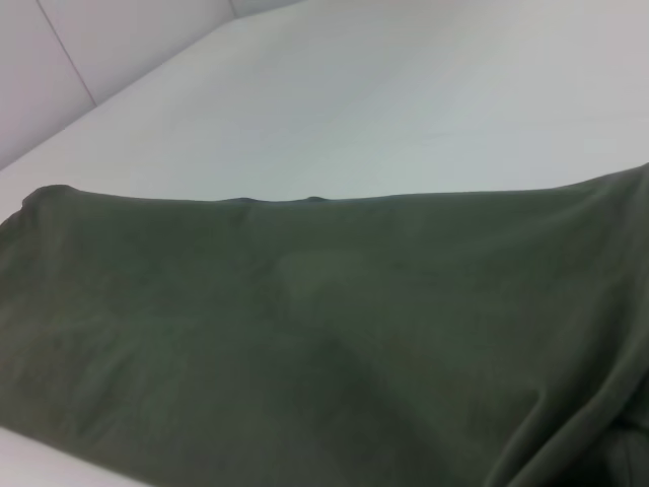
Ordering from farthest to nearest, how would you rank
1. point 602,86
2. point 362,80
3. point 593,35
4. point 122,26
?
1. point 122,26
2. point 362,80
3. point 593,35
4. point 602,86

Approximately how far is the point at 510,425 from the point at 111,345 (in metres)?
0.249

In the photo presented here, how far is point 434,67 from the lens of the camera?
0.616 metres

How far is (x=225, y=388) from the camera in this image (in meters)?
0.304

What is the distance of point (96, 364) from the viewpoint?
365 millimetres

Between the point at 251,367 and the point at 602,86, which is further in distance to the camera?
the point at 602,86

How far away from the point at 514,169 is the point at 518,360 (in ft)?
0.567

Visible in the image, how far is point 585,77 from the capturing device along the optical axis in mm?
473

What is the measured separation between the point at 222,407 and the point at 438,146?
0.860ft

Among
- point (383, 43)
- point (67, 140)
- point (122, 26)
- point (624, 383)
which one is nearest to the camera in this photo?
point (624, 383)

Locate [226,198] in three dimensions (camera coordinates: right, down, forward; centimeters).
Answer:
(-8.8, -4.1, 51.9)

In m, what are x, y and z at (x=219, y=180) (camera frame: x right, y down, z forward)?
(-0.101, -0.060, 0.559)

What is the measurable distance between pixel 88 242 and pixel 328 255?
0.823 ft

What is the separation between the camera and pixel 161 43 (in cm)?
114.7

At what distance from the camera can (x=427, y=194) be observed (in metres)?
0.403

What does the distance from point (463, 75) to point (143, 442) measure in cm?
42.7

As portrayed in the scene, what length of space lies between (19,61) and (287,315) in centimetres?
80.8

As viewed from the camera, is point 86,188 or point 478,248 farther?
point 86,188

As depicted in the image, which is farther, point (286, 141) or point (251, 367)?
point (286, 141)

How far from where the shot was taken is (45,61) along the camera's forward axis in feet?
3.173

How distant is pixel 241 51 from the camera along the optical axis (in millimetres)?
1000

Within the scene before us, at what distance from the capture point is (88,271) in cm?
48.0

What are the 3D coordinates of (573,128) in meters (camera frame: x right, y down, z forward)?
(0.162, -0.079, 0.414)
